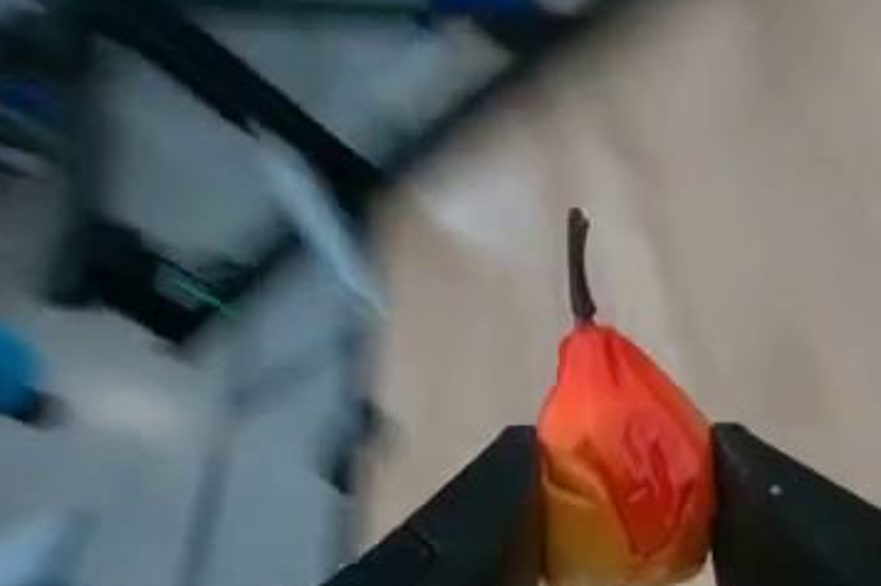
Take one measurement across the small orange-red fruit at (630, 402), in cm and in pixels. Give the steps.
True size ≈ 1.9 cm
Edge pixels: (541, 407), (690, 399)
Apparent size = √((690 - 541)² + (407 - 399)²) = 149 px
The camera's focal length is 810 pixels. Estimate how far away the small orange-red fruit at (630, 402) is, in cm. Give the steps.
Depth = focal length · true size / apparent size = 810 · 1.9 / 149 = 10.3 cm
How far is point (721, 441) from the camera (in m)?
0.097
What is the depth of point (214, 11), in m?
0.572
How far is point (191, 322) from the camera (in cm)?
78.9
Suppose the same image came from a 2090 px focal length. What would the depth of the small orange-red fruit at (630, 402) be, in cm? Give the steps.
Depth = focal length · true size / apparent size = 2090 · 1.9 / 149 = 26.7 cm
